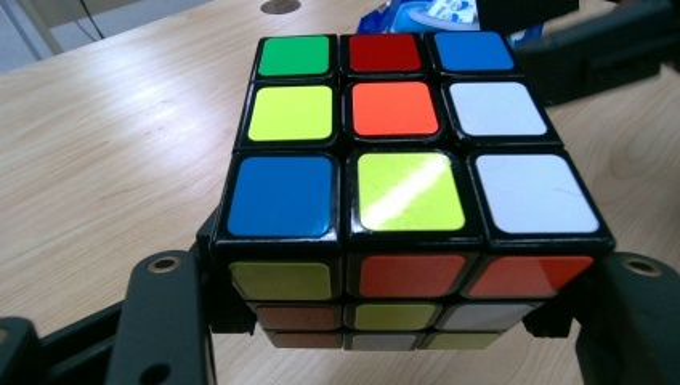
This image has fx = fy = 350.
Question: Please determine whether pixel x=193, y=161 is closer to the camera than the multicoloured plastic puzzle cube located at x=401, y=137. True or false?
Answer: False.

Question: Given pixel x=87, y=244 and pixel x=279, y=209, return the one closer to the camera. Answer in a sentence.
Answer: The closer one is pixel x=279, y=209.

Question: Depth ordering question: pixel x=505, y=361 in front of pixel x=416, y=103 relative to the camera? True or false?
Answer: False.

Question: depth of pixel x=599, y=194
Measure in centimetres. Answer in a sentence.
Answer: I'd say 21.2 cm.

